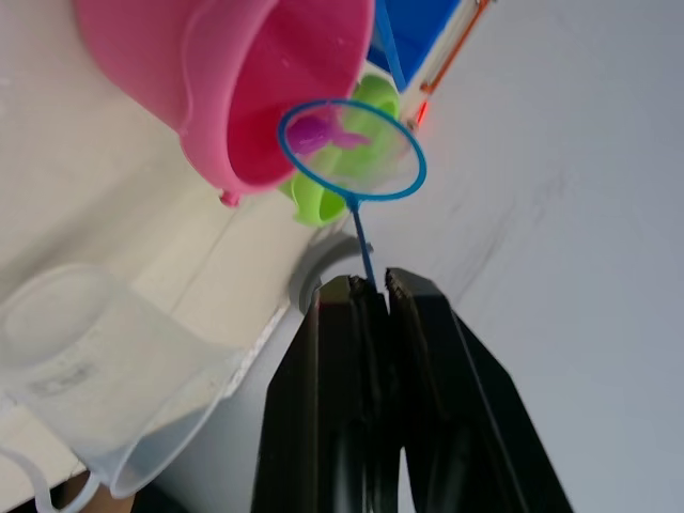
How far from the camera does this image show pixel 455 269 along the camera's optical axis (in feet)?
2.54

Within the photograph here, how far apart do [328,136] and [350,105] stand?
20mm

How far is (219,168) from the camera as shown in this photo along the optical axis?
17.0cm

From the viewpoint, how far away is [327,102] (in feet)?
0.68

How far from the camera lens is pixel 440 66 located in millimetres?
750

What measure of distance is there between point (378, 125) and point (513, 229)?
62.2 centimetres

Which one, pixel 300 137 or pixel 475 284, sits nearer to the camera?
pixel 300 137

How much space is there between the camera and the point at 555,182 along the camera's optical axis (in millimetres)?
743

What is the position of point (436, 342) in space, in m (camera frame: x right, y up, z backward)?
(0.015, -0.014, -0.065)

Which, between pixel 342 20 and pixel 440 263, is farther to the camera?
pixel 440 263

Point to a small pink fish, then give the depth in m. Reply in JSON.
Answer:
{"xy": [313, 134], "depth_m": 0.202}

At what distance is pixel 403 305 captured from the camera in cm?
7.3

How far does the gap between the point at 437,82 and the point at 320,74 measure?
0.62 meters

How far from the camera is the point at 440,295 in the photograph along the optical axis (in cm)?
7.4

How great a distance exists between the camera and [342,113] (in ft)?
0.68

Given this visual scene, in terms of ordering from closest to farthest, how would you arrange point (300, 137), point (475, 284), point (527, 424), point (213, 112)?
point (527, 424) → point (213, 112) → point (300, 137) → point (475, 284)

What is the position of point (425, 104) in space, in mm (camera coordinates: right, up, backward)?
(158, 280, -786)

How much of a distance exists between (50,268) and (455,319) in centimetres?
28.2
